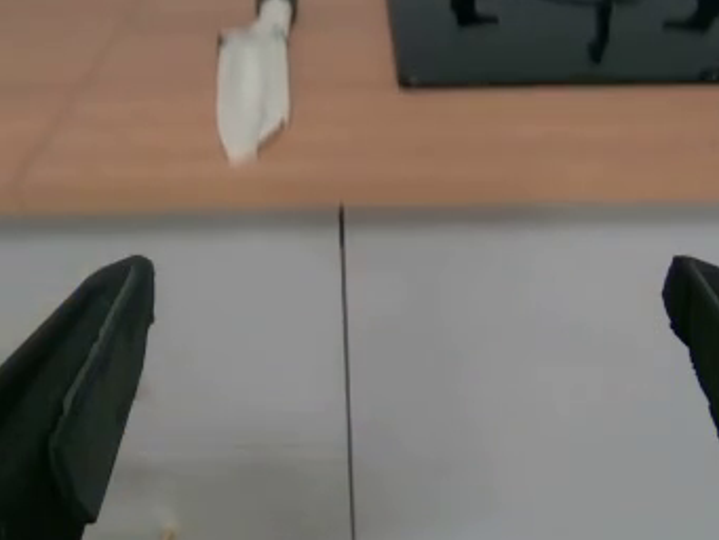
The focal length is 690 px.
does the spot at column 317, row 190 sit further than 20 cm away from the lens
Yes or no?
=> Yes.
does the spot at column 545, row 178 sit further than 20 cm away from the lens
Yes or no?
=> Yes.
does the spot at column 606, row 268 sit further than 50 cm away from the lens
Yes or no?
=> No.
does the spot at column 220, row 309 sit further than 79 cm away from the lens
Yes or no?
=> No.
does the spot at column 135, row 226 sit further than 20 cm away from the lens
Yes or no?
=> Yes.
